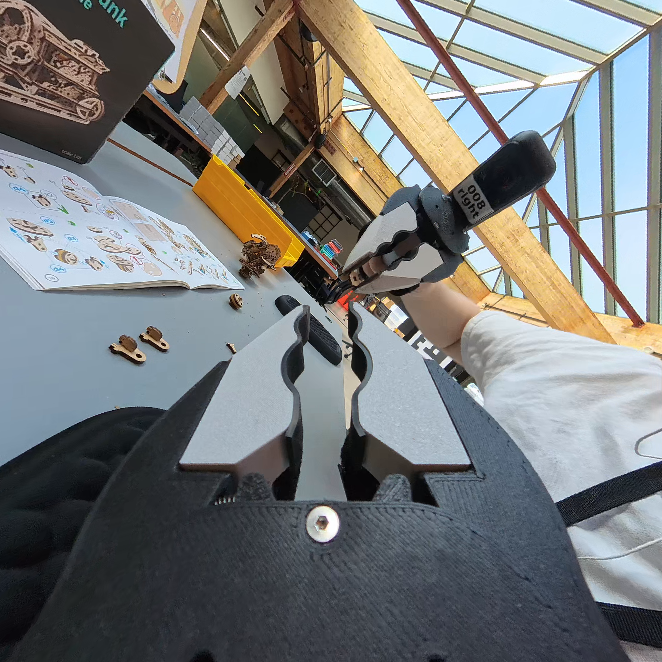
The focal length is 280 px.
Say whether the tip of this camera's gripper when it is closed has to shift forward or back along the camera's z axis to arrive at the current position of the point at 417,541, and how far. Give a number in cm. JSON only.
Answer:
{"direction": "back", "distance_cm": 10.5}

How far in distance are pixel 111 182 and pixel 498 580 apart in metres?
0.498

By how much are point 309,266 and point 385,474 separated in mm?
3275

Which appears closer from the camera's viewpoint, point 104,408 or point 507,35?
point 104,408

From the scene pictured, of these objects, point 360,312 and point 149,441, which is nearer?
point 149,441

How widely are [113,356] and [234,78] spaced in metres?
5.246

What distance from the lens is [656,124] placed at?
4.190 m

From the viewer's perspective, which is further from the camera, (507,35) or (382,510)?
(507,35)

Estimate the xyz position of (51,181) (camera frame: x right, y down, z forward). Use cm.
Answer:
(-23.7, -12.7, 23.6)

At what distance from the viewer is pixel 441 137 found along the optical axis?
4.140 m

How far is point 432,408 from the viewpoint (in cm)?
7.7

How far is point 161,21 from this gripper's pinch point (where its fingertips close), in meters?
0.598

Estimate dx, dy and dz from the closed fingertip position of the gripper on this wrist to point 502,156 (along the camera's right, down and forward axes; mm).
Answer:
(139, -127, 72)

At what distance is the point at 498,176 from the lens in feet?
0.774

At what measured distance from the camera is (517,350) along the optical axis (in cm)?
37.1

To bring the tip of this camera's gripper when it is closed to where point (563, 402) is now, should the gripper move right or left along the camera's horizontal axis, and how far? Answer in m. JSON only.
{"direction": "right", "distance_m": 0.237}

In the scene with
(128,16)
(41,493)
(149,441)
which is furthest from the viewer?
(128,16)

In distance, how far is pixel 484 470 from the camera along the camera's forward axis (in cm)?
6.2

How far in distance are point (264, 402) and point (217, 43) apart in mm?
7334

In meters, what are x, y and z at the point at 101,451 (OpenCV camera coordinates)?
(-0.094, 0.049, 0.114)

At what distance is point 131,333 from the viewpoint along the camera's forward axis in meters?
0.198

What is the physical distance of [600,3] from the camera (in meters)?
3.812

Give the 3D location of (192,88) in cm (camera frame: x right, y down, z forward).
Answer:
(-249.5, -435.5, 499.4)

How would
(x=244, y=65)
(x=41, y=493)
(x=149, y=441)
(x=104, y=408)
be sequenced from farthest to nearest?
(x=244, y=65) > (x=104, y=408) > (x=41, y=493) > (x=149, y=441)

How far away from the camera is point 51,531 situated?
0.287 feet

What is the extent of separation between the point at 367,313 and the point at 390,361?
34 millimetres

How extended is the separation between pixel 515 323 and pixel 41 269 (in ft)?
1.710
